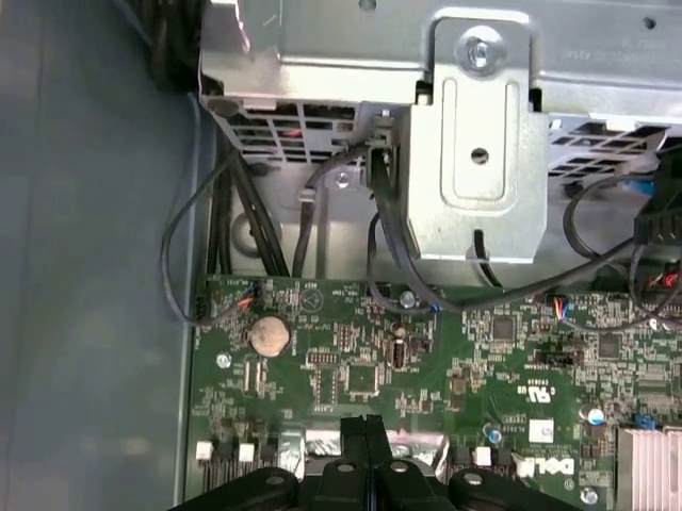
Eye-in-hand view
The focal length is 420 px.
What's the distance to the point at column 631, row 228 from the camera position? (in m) approx. 0.241 m
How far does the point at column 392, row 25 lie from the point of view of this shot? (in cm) approx. 14.5 cm
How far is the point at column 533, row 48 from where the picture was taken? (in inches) approx. 5.8 in
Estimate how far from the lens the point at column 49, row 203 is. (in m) approx. 0.107 m
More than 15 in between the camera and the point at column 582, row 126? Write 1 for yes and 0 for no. 0
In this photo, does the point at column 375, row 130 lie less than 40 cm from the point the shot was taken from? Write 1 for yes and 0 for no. 1
